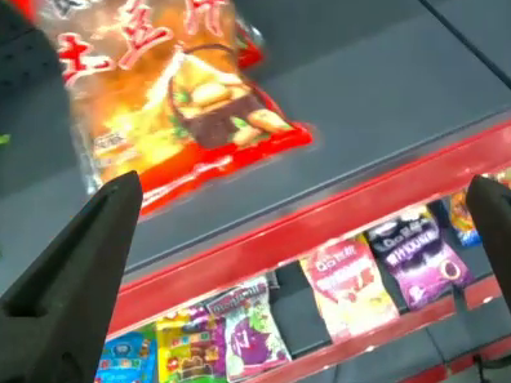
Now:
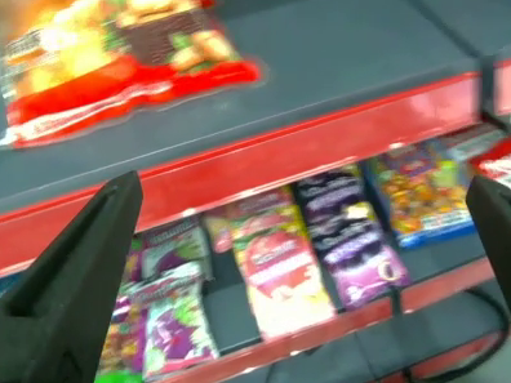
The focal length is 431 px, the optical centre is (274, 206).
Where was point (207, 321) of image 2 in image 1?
[277, 328]
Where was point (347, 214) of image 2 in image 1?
[404, 215]
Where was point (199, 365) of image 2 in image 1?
[276, 367]
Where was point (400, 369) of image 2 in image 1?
[469, 351]
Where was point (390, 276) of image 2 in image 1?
[451, 275]
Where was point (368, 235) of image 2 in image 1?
[427, 234]
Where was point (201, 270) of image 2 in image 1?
[268, 279]
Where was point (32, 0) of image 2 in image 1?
[112, 104]
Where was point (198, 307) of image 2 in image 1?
[268, 315]
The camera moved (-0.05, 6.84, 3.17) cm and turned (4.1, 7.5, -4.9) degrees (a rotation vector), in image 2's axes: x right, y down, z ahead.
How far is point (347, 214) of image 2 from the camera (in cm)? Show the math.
Match in image 1: (404, 215)
Lens distortion: small
With the camera's turn undone = (404, 215) rotated by (-4.1, -7.5, 4.9) degrees = (342, 254)
Parallax in y = 254 − 214 = 40 px
Pixels from centre = 254 − 206 = 48 px
Depth = (focal length × move down − pixels from centre × move ahead) / parallax = (431 × 6.84 − 48 × 3.17) / 40 = (2948.04 − 152.16) / 40 = 2795.88 / 40 = 69.9 cm
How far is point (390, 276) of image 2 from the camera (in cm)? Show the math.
Match in image 1: (451, 275)
Lens distortion: small
With the camera's turn undone = (451, 275) rotated by (-4.1, -7.5, 4.9) degrees = (383, 316)
Parallax in y = 316 − 276 = 40 px
Pixels from centre = 316 − 206 = 110 px
Depth = (focal length × move down − pixels from centre × move ahead) / parallax = (431 × 6.84 − 110 × 3.17) / 40 = (2948.04 − 348.7) / 40 = 2599.34 / 40 = 65.0 cm
